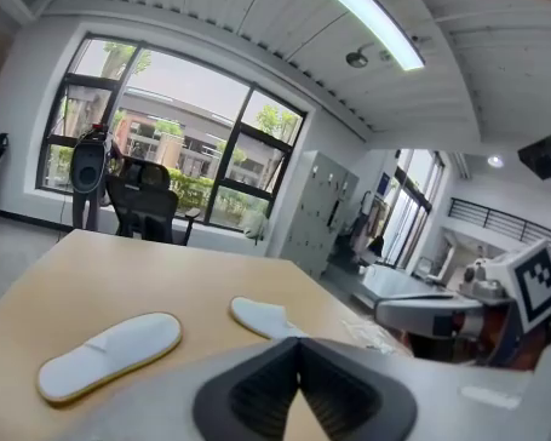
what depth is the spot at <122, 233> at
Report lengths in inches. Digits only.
42.6

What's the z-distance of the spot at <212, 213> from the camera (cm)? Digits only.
263.3

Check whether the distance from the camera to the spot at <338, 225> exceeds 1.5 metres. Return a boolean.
True

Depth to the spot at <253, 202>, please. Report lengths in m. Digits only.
2.870

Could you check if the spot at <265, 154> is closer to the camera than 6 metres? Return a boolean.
True

